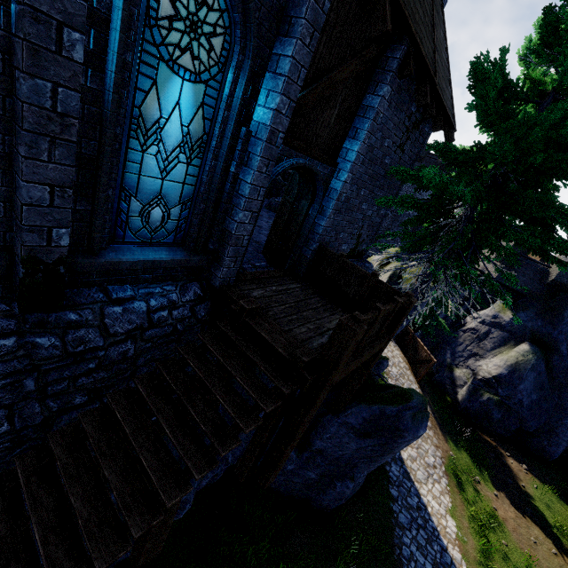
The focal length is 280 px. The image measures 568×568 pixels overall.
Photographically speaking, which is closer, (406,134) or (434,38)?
(434,38)

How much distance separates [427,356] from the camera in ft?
62.6

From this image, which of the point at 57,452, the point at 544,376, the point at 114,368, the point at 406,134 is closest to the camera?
the point at 57,452

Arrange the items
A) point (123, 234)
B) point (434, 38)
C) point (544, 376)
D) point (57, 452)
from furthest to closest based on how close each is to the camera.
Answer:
point (544, 376), point (434, 38), point (123, 234), point (57, 452)

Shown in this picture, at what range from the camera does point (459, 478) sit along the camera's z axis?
47.6ft

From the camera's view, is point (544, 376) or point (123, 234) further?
point (544, 376)

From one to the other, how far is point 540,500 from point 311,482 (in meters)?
15.1

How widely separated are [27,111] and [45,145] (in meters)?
0.30

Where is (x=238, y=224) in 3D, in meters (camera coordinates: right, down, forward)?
(-0.86, -1.12, 5.32)

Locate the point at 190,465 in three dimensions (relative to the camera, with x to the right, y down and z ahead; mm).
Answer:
(-1173, 2274, 3559)

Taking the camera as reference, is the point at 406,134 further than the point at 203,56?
Yes

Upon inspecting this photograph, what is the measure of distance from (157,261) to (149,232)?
0.50 m

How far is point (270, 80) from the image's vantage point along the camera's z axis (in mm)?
4531

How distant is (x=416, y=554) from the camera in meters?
10.6

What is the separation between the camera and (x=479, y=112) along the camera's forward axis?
733 centimetres

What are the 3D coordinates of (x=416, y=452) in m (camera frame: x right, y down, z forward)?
(6.89, 8.73, 14.75)

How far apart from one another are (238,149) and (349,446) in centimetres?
798

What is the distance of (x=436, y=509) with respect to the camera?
12.5 metres

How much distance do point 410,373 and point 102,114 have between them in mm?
21030

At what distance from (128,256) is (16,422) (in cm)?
276

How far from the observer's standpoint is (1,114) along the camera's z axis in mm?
2824

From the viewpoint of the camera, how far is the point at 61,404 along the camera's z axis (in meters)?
4.26

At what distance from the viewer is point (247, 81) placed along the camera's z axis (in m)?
4.30
